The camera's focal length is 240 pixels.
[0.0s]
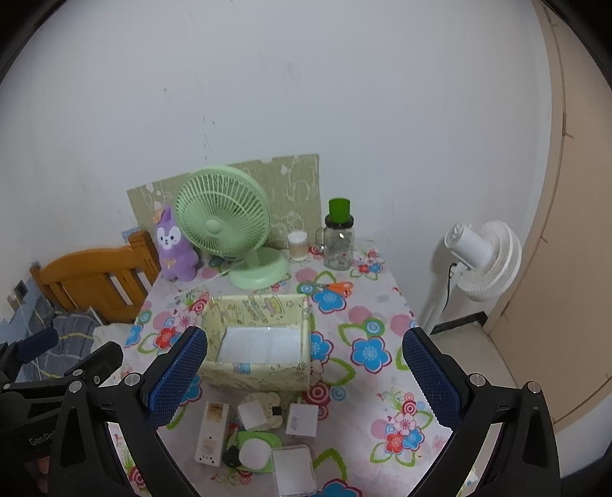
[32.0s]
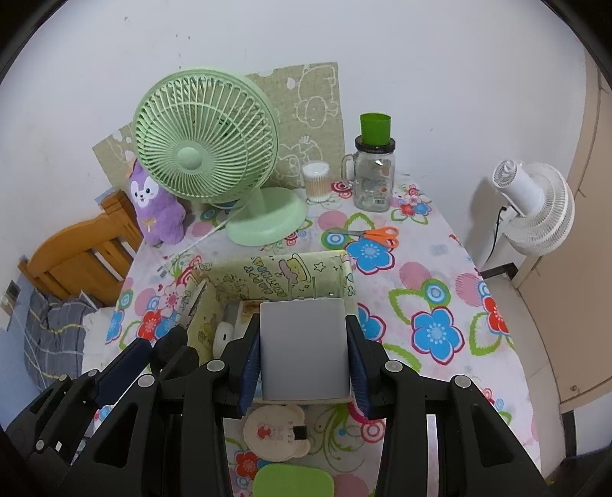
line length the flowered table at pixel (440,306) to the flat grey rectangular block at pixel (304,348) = 0.285 m
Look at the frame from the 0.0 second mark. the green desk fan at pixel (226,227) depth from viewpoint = 0.441 m
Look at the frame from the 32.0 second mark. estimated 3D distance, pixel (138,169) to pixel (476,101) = 0.836 m
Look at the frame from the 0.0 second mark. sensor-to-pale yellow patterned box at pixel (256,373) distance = 0.324 m
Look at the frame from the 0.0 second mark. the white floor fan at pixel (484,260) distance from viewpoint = 0.601 m
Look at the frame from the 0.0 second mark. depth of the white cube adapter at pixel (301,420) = 0.308 m
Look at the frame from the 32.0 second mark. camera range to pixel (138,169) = 0.398 m
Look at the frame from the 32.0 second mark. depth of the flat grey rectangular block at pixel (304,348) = 0.096 m
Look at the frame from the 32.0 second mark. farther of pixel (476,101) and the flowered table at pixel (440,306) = pixel (476,101)
